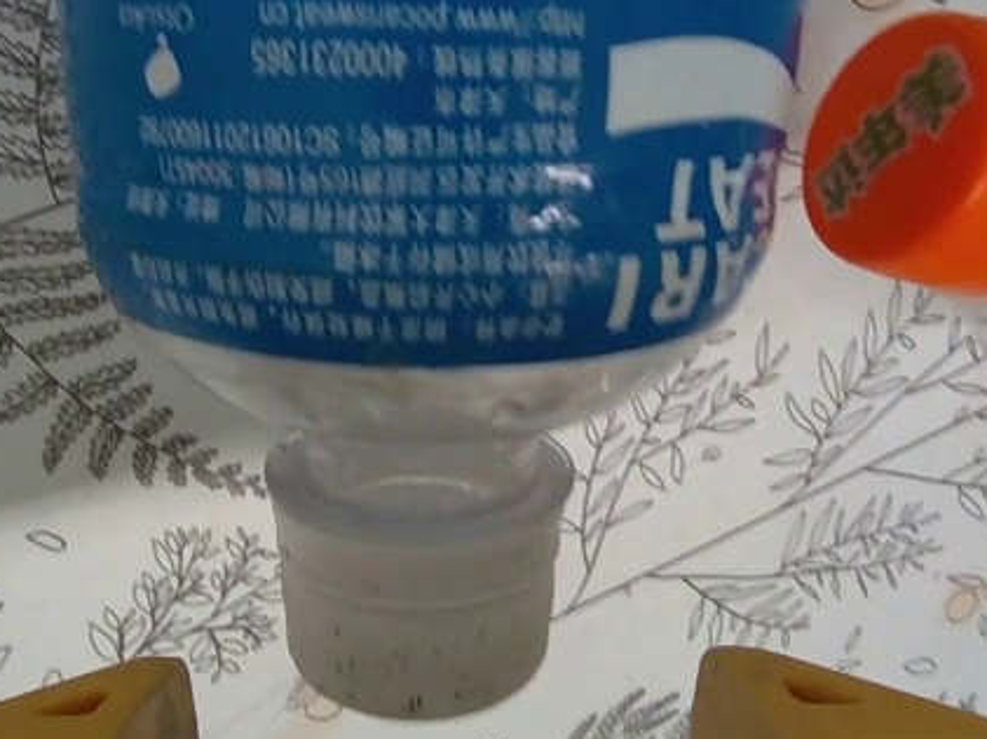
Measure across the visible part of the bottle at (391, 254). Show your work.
Physical span: about 5.3 cm
Endpoints: (90, 254), (760, 254)
Span in the image = 760 - 90 = 670 px
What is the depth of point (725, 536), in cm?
15.6
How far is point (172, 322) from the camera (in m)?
0.069
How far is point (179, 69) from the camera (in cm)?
6.1
